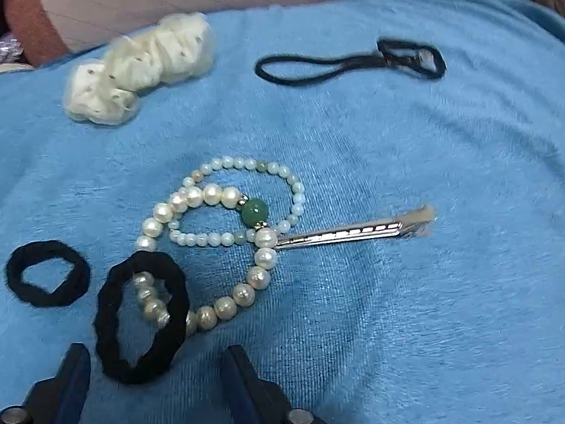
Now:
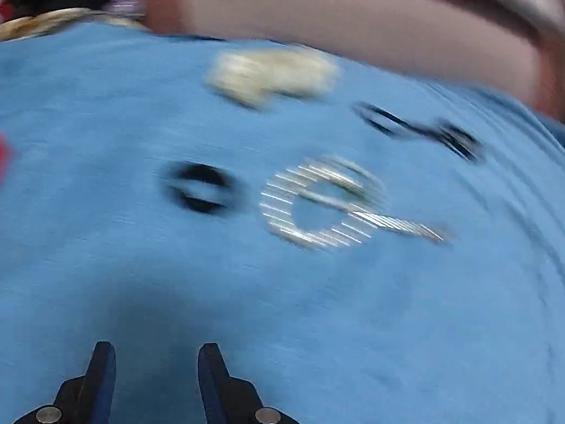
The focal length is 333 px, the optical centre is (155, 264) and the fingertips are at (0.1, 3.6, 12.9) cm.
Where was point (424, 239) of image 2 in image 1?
[381, 239]
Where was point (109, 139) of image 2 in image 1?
out of view
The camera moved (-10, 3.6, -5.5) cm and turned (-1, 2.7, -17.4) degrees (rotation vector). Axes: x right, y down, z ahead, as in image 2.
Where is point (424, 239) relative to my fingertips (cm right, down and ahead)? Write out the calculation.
In image 1: (381, 239)
Lens distortion: too large to triangulate
Estimated depth ≈ 18.1 cm
Right of the camera ≈ 19.4 cm
Down from the camera ≈ -1.8 cm
Offset = (right, down, depth) − fingertips = (19.4, -1.8, 18.1) − (0.1, 3.6, 12.9) = (19.3, -5.4, 5.2) cm
Would closing now pinch that exact spot? no
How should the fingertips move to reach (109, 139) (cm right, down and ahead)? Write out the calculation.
In image 1: out of view, so can't triangulate
Estimated depth ≈ 29.0 cm
Right of the camera ≈ -4.2 cm
Down from the camera ≈ -11.6 cm
Offset = (right, down, depth) − fingertips = (-4.2, -11.6, 29.0) − (0.1, 3.6, 12.9) = (-4.3, -15.2, 16.1) cm
Would closing now pinch that exact spot? no
